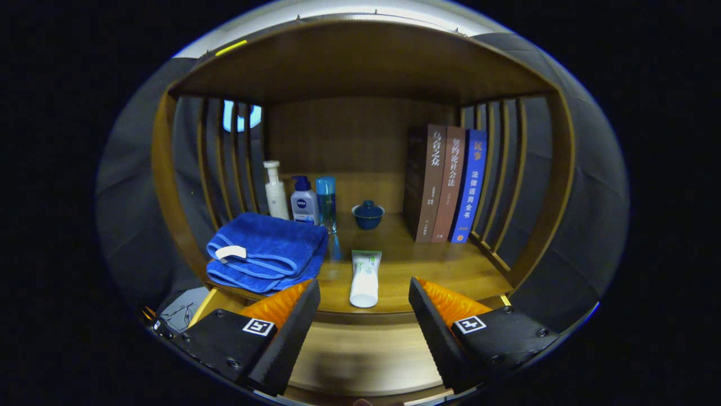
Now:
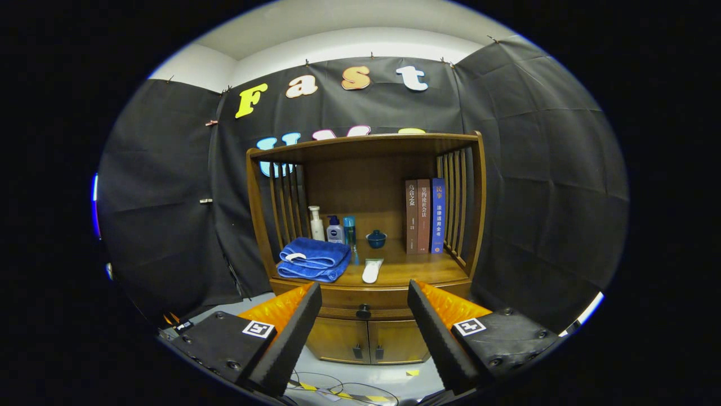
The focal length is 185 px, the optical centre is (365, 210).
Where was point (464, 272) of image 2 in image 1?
[507, 280]
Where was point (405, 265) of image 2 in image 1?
[416, 264]
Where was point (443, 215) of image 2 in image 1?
[478, 186]
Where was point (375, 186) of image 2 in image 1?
[370, 135]
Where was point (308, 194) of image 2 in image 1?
[268, 147]
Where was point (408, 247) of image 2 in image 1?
[419, 232]
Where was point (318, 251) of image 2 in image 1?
[271, 240]
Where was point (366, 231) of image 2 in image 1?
[353, 201]
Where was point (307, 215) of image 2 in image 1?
[263, 177]
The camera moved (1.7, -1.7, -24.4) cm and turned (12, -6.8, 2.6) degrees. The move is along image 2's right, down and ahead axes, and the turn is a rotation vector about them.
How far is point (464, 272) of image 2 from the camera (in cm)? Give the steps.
In image 1: (507, 280)
Lens distortion: too large to triangulate
Depth ≈ 41.6 cm
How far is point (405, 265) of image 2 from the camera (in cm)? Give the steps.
In image 1: (416, 264)
Lens distortion: too large to triangulate
Depth ≈ 50.8 cm
